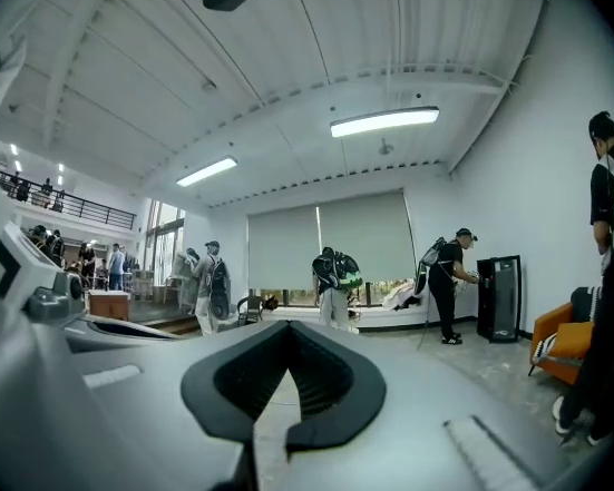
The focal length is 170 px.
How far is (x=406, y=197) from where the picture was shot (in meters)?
2.76

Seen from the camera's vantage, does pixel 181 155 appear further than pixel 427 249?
No

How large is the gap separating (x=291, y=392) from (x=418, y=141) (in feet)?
11.33

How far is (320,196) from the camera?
321.0 centimetres

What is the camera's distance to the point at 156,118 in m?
1.18

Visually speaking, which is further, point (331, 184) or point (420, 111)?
point (331, 184)

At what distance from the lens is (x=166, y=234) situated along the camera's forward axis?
3.68 m

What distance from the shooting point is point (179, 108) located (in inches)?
46.60

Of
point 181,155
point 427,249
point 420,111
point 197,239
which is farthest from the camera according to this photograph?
point 197,239

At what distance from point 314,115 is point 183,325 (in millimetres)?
4133

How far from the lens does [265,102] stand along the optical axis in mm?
1389

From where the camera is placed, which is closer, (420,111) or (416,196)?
(420,111)

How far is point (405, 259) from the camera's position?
2793 mm

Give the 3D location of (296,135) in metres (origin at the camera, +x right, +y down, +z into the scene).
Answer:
(-0.107, -1.415, 1.921)

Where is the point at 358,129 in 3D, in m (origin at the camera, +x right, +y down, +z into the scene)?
(0.529, -1.141, 1.452)

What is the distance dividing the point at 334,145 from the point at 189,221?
397.2 centimetres

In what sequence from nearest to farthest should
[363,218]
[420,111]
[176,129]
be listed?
[420,111] → [176,129] → [363,218]

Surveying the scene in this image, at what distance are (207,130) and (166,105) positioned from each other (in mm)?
578

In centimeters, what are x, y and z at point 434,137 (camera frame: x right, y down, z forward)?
(189.0, -154.6, 191.0)

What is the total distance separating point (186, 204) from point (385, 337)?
458.6 cm

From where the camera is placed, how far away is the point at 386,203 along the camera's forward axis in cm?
298.4

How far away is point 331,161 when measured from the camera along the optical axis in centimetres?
257.9

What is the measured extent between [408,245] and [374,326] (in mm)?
1510
